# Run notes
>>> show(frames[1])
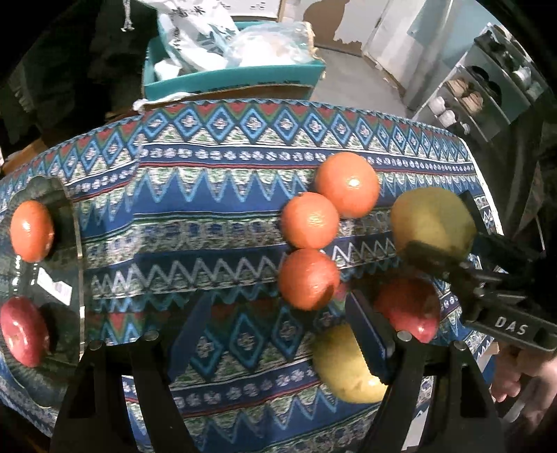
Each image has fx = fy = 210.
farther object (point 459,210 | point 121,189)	point 121,189
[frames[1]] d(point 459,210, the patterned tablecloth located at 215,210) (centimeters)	19.3
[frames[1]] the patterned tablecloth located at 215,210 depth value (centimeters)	17.3
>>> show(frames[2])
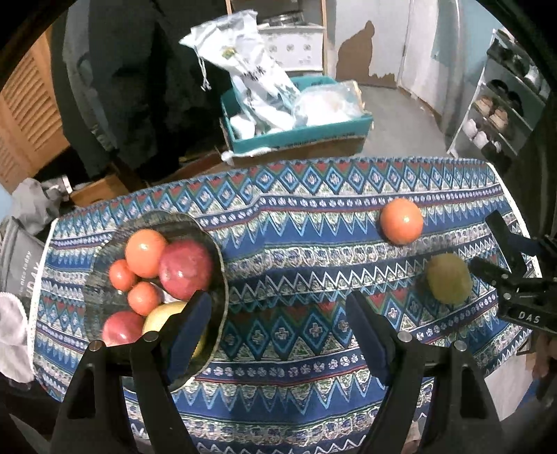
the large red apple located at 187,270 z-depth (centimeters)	21.3
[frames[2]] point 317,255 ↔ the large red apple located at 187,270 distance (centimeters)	15.1
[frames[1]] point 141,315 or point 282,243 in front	point 141,315
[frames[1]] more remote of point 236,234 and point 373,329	point 236,234
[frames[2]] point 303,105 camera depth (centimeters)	44.1
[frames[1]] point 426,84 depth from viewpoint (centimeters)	79.6
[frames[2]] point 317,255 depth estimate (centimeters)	25.4
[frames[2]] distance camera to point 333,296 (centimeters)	23.2
